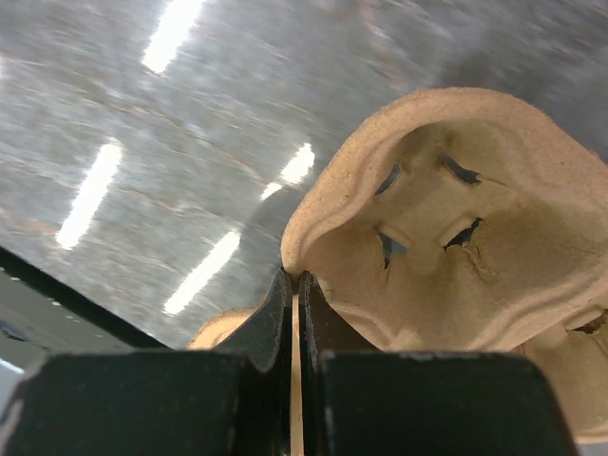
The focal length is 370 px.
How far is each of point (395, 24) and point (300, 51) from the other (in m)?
0.038

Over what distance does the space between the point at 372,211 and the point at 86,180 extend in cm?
15.9

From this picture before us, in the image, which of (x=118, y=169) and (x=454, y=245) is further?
(x=118, y=169)

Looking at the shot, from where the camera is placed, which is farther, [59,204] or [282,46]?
[59,204]

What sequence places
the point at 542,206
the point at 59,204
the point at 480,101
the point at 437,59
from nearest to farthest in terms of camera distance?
the point at 480,101 < the point at 542,206 < the point at 437,59 < the point at 59,204

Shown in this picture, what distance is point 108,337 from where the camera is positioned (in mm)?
289

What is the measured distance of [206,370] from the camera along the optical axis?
33 millimetres

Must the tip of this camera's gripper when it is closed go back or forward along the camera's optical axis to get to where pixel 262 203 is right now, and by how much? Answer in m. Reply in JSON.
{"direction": "forward", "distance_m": 0.048}

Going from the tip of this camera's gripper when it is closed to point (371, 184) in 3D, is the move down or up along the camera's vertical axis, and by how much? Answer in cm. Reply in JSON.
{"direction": "up", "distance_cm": 3.5}

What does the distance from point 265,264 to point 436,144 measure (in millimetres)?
120

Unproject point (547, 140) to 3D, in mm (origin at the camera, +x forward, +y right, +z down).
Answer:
(103, 68, -25)

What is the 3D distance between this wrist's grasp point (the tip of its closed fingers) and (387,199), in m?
0.053

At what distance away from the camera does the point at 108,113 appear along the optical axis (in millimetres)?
181

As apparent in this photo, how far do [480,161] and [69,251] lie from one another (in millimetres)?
245

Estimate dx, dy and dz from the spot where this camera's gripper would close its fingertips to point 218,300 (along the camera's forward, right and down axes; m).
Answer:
(0.096, -0.053, 0.027)

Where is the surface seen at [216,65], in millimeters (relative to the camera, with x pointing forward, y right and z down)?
(160, -37, -71)

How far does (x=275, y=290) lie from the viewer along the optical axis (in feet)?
0.397

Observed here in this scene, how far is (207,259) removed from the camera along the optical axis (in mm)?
226

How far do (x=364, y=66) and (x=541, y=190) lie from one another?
82 mm

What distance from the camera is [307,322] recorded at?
9.4 cm

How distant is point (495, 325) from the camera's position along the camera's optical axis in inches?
5.65

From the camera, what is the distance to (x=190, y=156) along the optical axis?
0.188 m

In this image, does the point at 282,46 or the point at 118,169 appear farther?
the point at 118,169

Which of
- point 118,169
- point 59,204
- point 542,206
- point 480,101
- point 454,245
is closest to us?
point 480,101

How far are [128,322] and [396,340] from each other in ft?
0.678

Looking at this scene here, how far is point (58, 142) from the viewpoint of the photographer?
0.642ft

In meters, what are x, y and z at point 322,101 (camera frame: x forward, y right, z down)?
(0.162, 0.009, -0.056)
